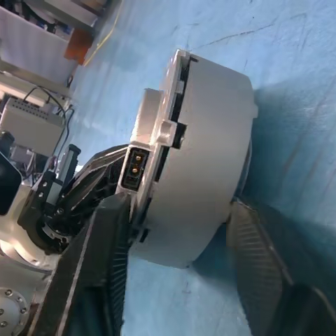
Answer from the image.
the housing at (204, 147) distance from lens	8.9 cm
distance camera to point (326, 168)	9.4 cm
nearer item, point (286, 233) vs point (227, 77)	point (286, 233)
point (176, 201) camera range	9.0 cm
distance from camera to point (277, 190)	10.7 cm
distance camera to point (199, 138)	8.9 cm
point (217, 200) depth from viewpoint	9.1 cm
